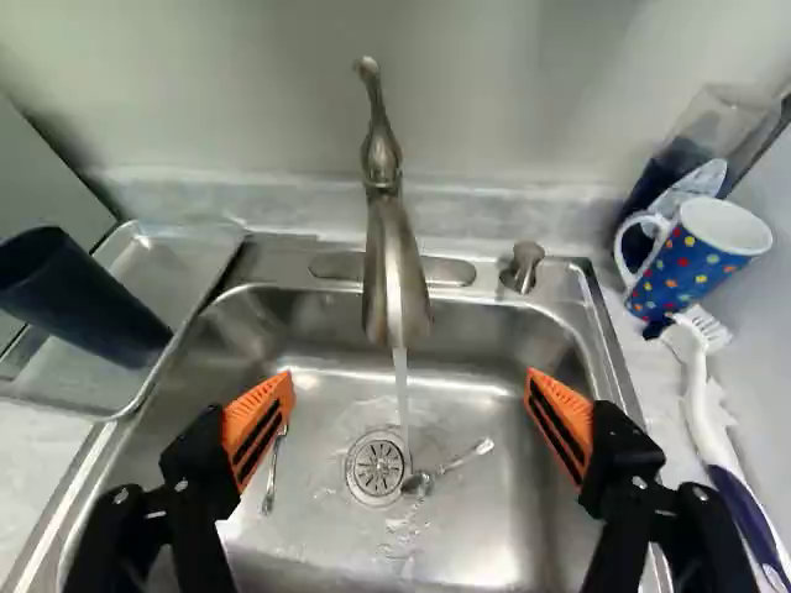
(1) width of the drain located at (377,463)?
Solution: About 10.4 cm.
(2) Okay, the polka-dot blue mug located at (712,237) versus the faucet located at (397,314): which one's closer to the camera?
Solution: The faucet.
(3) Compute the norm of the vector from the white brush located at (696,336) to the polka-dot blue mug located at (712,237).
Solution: About 11.8 cm.
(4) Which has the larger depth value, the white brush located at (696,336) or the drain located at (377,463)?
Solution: The drain.
